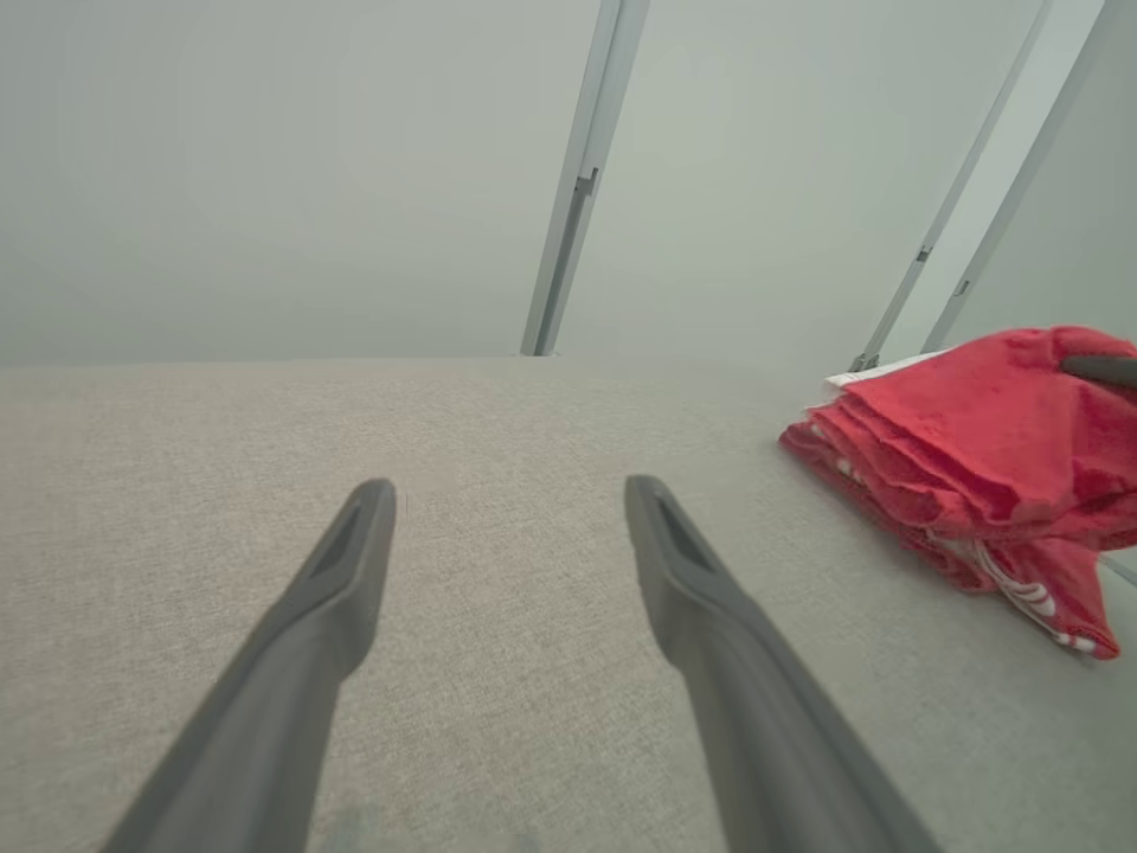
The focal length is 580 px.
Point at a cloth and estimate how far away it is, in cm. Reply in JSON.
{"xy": [1022, 466], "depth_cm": 29.6}
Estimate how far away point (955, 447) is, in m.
0.320
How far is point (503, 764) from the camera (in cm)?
17.0
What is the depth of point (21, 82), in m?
0.443
